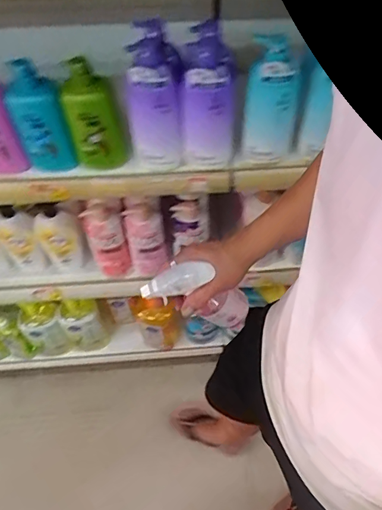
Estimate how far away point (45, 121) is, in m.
0.734
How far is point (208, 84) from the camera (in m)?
0.725
